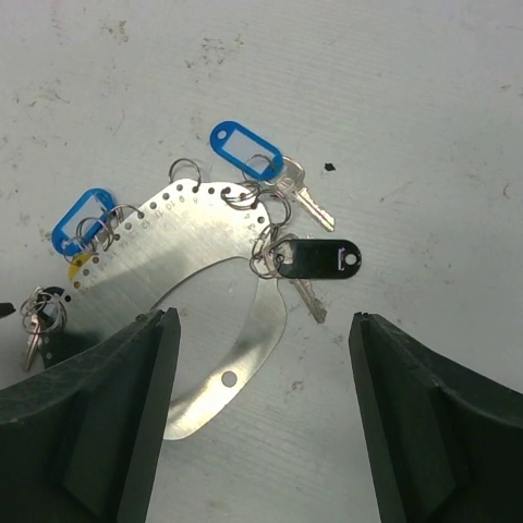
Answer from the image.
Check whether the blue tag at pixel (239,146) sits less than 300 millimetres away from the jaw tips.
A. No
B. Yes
B. Yes
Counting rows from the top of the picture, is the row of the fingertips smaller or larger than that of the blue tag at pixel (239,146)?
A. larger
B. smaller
A. larger
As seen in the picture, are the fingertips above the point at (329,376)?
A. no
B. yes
B. yes
